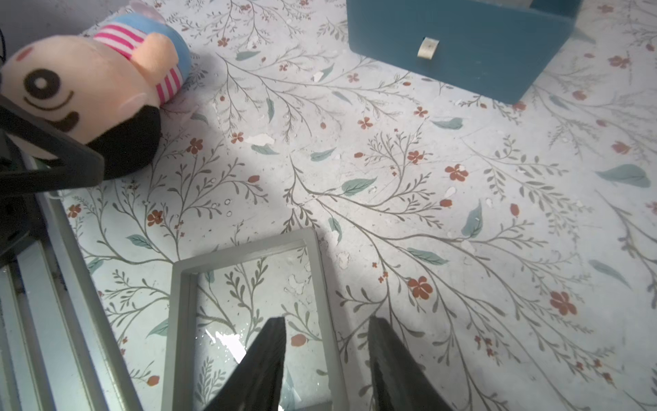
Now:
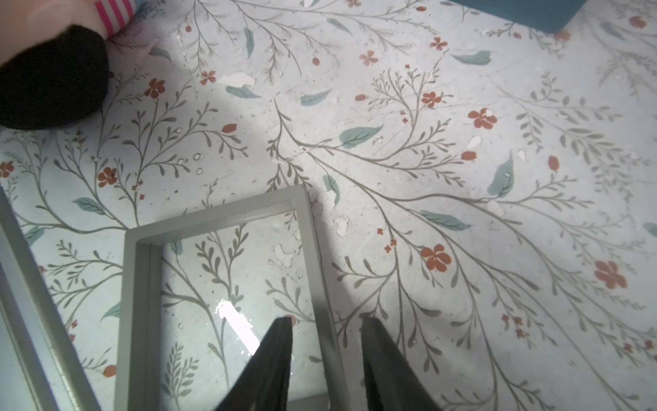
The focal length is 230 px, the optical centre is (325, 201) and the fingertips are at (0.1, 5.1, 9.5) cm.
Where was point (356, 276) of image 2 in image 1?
[355, 302]
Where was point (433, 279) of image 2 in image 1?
[417, 305]
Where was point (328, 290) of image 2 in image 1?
[332, 313]
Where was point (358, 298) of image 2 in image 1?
[356, 321]
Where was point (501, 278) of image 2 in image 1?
[474, 305]
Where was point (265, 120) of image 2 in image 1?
[282, 172]
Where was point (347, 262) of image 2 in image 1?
[348, 290]
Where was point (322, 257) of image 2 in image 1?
[327, 286]
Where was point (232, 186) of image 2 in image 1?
[255, 226]
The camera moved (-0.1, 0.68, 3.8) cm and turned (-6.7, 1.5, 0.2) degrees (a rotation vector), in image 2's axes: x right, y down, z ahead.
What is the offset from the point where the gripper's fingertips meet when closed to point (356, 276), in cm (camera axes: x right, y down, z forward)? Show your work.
Match in image 1: (355, 302)
Lens distortion: small
With the camera's turn undone = (355, 302) rotated by (6.7, -1.5, -0.2) degrees = (348, 271)
Shift in x = 348 − 356 = -8 px, too small to triangulate
Depth by eye ≈ 13.6 cm
Right of the camera ≈ 1.8 cm
Down from the camera ≈ 4.1 cm
From the fingertips = (right, down, depth) − fingertips = (1.8, 4.1, 13.6) − (0.1, 5.1, 9.5) = (1.7, -1.0, 4.1) cm
Would the fingertips close on that exact spot? no
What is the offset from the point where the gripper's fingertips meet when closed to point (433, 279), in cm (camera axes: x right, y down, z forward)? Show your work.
Match in image 1: (417, 305)
Lens distortion: small
With the camera's turn undone = (417, 305) rotated by (6.7, -1.5, -0.2) degrees = (407, 273)
Shift in x = 407 − 433 = -26 px
Pixels from centre = 407 − 325 = 82 px
Depth = (focal length × move right − pixels from centre × move ahead) ÷ shift = (230 × (-0.1) − 82 × 3.8) ÷ (-26) = (-23 − 311.6) ÷ (-26) = -334.6 ÷ (-26) = 12.9 cm
Right of the camera ≈ 6.0 cm
Down from the camera ≈ 4.1 cm
From the fingertips = (right, down, depth) − fingertips = (6.0, 4.1, 12.9) − (0.1, 5.1, 9.5) = (5.9, -1.0, 3.4) cm
Would the fingertips close on that exact spot? no
